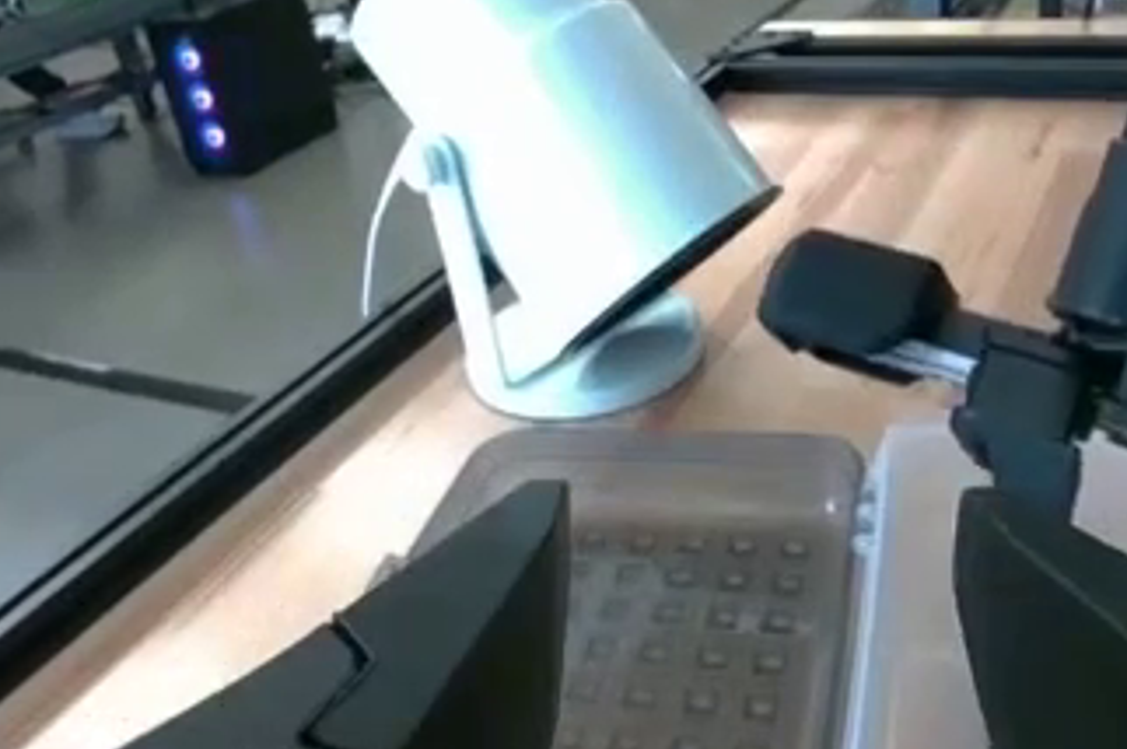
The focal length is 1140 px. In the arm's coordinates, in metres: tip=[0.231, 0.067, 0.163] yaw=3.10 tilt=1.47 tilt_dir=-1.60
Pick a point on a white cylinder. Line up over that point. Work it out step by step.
White cylinder: pixel (526, 71)
Going straight down, the gripper lands: below the picture
Offset right in the picture ≈ -0.069 m
Offset up in the picture ≈ 0.310 m
Picture right, in the arm's axes = (cos(yaw), sin(yaw)) = (cos(3.10), sin(3.10)) = (-0.999, 0.042)
Picture up, in the arm's axes = (-sin(yaw), cos(yaw)) = (-0.042, -0.999)
Move = offset right * picture right + offset up * picture up = -0.069 * (-0.999, 0.042) + 0.310 * (-0.042, -0.999) = (0.056, -0.313) m
Goal = tip + move = (0.231, 0.067) + (0.056, -0.313) = (0.287, -0.246) m
Length of the move = sqrt(0.056^2 + (-0.313)^2) = 0.318 m
Lined up already (within 0.02 m)? 0.318 >= 0.02, so no
